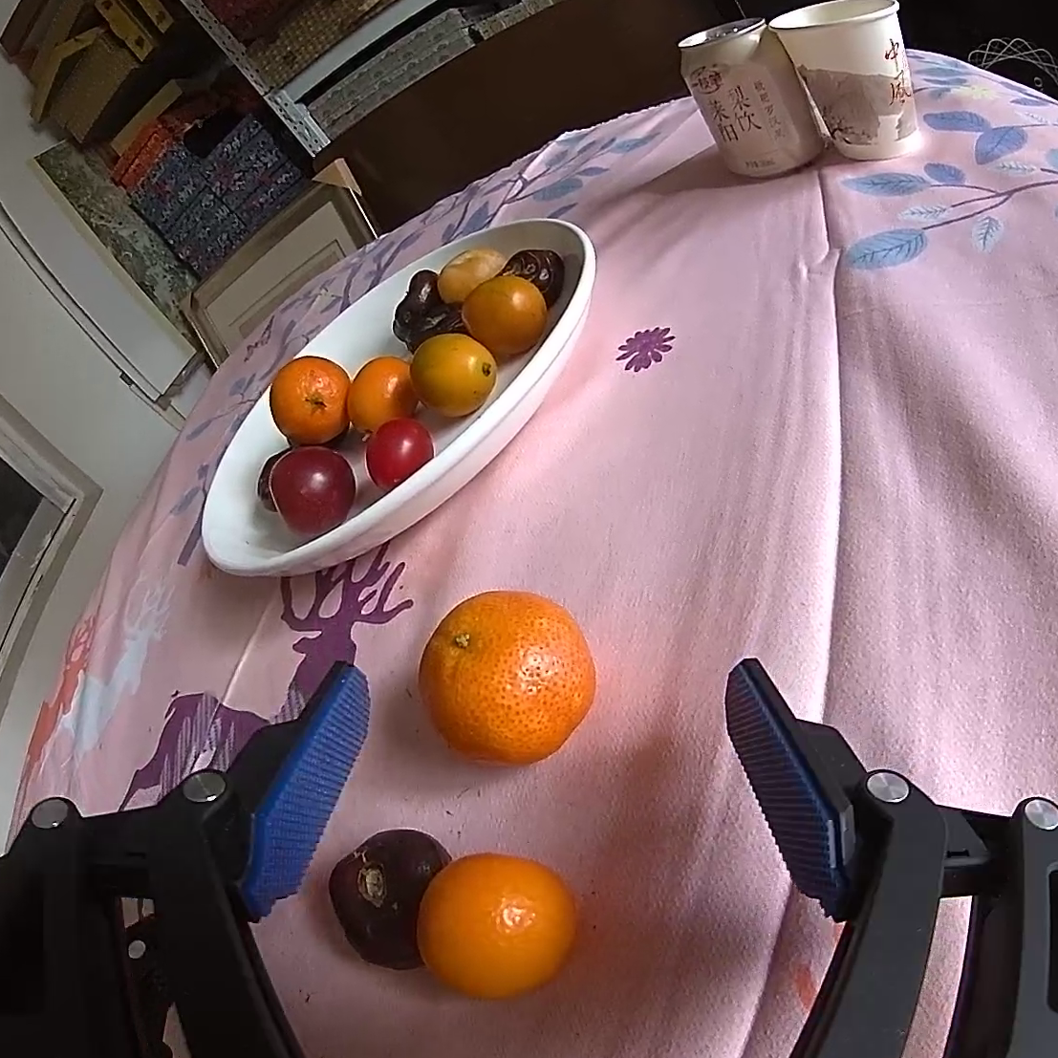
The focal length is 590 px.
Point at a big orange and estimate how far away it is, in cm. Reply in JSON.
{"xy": [507, 678], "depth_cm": 13.2}
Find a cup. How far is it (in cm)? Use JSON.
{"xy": [855, 80], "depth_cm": 19.9}
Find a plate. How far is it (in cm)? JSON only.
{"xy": [240, 533], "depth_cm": 28.8}
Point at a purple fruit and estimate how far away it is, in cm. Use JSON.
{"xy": [382, 893], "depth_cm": 12.7}
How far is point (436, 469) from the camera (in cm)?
19.5
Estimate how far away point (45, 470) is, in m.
1.044
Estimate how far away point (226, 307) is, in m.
1.282
